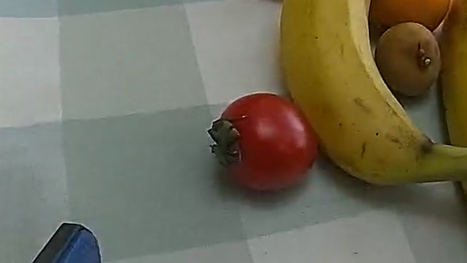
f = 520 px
(1) The red tomato at (264,140) is the target. Which way does the big banana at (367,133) have to move in the image to reach it, right or left?
Solution: left
(2) Is the gripper opening of 0.92 inches too narrow to fit around the red tomato at (264,140)?
Solution: yes
